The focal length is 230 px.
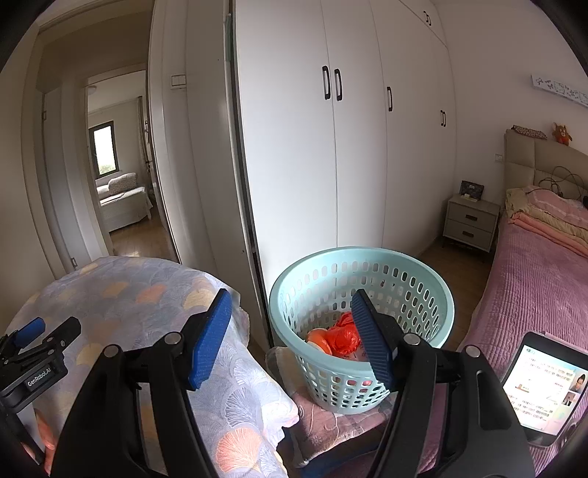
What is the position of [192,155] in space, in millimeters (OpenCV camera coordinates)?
(-480, -400, 957)

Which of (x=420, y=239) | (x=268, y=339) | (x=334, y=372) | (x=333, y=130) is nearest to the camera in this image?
(x=334, y=372)

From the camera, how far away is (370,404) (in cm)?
28.4

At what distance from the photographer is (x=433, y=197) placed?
1.406m

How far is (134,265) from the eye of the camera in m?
0.355

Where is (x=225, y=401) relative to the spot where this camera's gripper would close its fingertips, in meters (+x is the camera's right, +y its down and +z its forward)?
(-0.061, 0.107, 0.028)

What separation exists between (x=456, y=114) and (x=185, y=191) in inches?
85.98

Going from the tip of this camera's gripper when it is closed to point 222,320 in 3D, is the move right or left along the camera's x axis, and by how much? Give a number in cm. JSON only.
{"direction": "left", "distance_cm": 3.3}

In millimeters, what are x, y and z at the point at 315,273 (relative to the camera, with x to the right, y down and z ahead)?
(39, 58, 392)

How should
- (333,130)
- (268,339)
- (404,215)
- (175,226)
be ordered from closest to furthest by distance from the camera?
(333,130), (268,339), (175,226), (404,215)

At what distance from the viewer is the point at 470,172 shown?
1498 millimetres

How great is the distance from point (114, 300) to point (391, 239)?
1.213 m

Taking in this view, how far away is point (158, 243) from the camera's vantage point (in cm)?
231.7

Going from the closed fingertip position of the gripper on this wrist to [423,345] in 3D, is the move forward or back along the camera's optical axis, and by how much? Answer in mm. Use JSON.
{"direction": "back", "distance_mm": 65}

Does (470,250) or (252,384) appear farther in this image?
(470,250)

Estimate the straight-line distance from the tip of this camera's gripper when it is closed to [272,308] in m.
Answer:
0.160

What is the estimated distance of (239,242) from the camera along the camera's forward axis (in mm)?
710

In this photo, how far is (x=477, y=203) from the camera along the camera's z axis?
1410mm

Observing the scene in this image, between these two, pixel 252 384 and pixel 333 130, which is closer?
pixel 252 384

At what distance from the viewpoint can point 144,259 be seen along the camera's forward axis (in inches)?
14.54

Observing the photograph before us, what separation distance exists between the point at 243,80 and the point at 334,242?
64.6 centimetres

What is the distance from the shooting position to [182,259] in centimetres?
108.9

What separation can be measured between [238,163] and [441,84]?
5.528 ft

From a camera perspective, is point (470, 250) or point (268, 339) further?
point (470, 250)

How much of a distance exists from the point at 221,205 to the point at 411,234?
1.157 m

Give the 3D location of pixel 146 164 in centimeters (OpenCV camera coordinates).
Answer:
(-307.6, -156.8, 384.1)

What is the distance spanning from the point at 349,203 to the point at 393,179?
344 millimetres
